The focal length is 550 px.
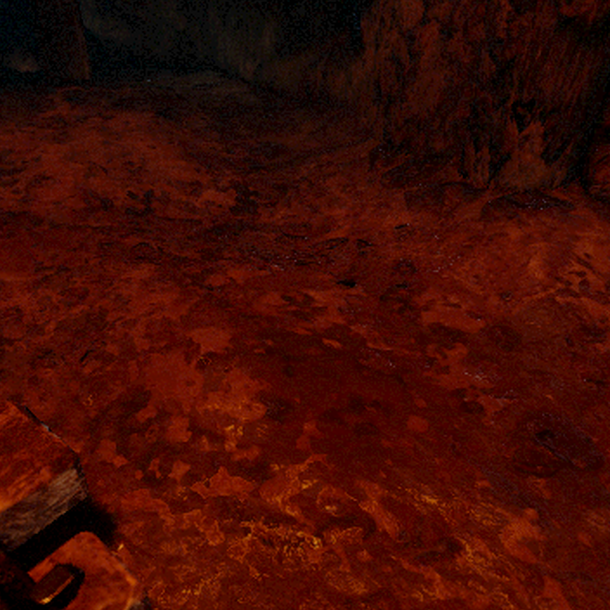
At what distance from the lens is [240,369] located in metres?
1.23

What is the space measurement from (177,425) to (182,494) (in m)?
0.18

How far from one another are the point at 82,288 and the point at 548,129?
1.36m

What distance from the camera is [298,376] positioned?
3.98 ft

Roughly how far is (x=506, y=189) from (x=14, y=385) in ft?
4.83

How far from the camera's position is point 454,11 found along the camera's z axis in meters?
1.97

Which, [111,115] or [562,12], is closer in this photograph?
[562,12]

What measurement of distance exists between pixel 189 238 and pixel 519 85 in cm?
103

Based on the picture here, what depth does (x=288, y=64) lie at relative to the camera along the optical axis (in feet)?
9.68

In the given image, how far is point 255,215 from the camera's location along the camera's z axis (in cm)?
214

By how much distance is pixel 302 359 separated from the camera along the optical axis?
1243 millimetres

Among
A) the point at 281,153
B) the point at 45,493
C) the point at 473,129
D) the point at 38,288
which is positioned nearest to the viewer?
the point at 45,493

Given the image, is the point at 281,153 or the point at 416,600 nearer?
the point at 416,600

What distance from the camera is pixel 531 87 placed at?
1626mm

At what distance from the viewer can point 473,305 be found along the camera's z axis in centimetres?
145

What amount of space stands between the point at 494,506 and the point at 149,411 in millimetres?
715

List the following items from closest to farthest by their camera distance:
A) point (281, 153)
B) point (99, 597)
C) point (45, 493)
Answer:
point (99, 597)
point (45, 493)
point (281, 153)

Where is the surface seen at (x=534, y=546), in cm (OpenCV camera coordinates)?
(38, 40, 92)

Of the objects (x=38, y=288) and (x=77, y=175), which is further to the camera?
(x=77, y=175)

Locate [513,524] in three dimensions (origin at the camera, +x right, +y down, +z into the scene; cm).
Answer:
(36, 38, 96)

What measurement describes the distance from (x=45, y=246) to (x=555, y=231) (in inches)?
60.4

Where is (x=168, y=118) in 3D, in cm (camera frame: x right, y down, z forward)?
(-64, -84, 265)

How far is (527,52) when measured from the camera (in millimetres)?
1600
